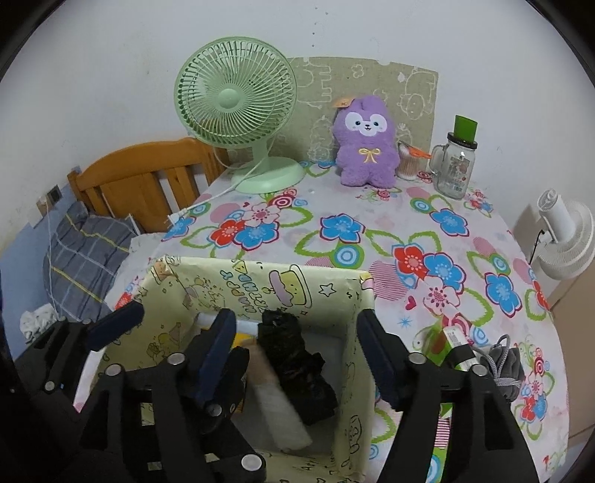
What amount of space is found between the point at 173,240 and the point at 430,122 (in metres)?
0.646

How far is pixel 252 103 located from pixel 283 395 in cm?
39.0

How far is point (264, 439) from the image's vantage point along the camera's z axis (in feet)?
0.501

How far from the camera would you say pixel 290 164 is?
51.8 centimetres

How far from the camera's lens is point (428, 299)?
0.252m

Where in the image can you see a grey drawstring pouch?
[505, 364]

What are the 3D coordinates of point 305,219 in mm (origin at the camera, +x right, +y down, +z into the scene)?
(17, -61, 389)

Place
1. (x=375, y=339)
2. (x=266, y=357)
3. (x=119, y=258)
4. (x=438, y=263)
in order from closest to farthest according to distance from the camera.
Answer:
1. (x=375, y=339)
2. (x=266, y=357)
3. (x=438, y=263)
4. (x=119, y=258)

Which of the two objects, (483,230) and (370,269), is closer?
(370,269)

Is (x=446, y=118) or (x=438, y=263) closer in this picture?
(x=438, y=263)

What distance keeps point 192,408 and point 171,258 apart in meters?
0.165

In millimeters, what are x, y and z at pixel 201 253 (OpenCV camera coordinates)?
(-151, -2, 347)

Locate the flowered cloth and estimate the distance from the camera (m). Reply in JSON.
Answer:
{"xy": [372, 230], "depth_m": 0.355}

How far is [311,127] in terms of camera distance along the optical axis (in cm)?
52.0

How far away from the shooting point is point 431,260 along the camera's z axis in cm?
29.9

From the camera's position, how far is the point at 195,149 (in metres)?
0.559

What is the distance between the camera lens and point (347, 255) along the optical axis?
319 millimetres

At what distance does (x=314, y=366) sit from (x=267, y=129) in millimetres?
375

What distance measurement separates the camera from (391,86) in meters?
0.401
